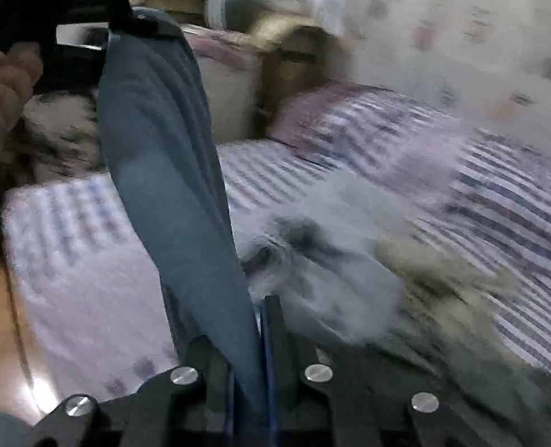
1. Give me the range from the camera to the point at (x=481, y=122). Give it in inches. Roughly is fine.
It's roughly 46 in from the lens.
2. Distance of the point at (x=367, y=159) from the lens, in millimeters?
1014 mm.
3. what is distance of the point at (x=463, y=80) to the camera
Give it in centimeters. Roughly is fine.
The point at (x=463, y=80) sits about 117 cm away.
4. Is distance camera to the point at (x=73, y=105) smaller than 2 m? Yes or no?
yes
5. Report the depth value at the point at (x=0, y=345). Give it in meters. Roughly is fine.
That's 0.78 m.
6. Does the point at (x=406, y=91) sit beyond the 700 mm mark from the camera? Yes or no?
yes
